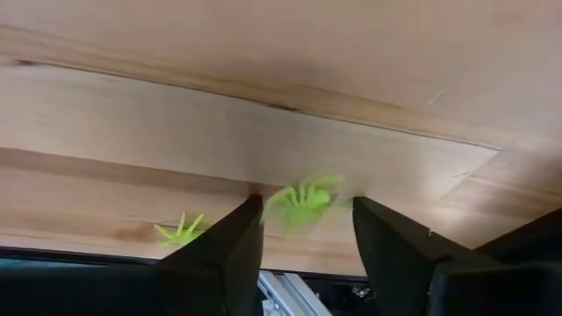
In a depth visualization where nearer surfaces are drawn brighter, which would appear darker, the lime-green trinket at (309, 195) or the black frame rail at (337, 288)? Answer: the black frame rail
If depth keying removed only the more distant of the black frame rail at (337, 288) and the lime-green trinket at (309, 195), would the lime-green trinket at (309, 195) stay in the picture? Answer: yes
